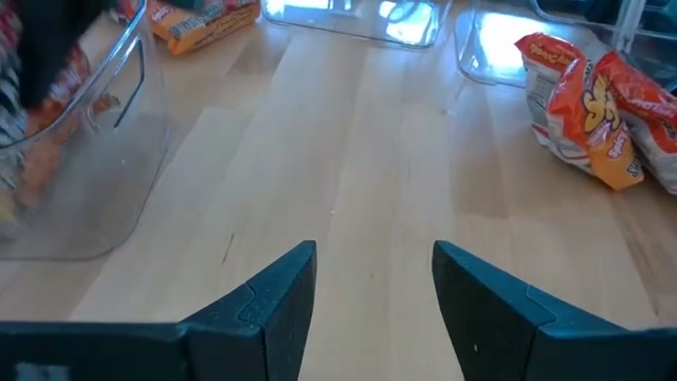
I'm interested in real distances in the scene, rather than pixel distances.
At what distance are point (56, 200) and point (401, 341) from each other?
0.876 ft

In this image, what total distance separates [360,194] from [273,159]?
0.08 metres

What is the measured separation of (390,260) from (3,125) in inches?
9.74

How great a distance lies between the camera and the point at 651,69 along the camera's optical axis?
0.40 m

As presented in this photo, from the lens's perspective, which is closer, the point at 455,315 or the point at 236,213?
the point at 455,315

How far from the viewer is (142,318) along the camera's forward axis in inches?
8.15

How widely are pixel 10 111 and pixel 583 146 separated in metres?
0.40

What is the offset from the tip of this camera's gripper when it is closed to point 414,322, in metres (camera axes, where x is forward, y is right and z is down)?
(0.112, 0.037, 0.064)

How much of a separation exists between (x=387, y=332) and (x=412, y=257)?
5.9cm

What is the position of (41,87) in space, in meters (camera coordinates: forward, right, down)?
(0.194, -0.171, -0.061)

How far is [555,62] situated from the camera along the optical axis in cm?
30.5

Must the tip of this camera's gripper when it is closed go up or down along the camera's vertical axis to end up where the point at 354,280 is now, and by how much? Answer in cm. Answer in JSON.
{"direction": "down", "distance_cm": 4.1}

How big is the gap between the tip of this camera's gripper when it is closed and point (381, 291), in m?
0.13

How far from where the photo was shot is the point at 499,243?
0.27 metres

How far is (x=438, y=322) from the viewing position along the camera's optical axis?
223 millimetres

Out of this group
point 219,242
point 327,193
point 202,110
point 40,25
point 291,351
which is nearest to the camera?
point 291,351

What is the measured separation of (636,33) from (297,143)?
1.505 ft

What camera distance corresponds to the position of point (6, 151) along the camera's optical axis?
0.20m

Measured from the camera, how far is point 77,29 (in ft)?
0.62

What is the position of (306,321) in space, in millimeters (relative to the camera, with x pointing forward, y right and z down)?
(90, -9, 34)

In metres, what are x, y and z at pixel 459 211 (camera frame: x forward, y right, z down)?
(0.282, 0.097, 0.014)

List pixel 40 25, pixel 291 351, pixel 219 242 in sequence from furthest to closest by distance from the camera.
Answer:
pixel 219 242 → pixel 40 25 → pixel 291 351

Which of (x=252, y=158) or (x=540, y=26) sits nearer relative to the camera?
(x=252, y=158)

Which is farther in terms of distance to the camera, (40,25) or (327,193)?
(327,193)

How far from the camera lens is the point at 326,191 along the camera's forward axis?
28.1 centimetres

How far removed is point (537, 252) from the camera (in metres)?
0.26

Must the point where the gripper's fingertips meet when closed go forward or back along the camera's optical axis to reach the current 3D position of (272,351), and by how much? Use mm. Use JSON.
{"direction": "back", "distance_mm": 46}
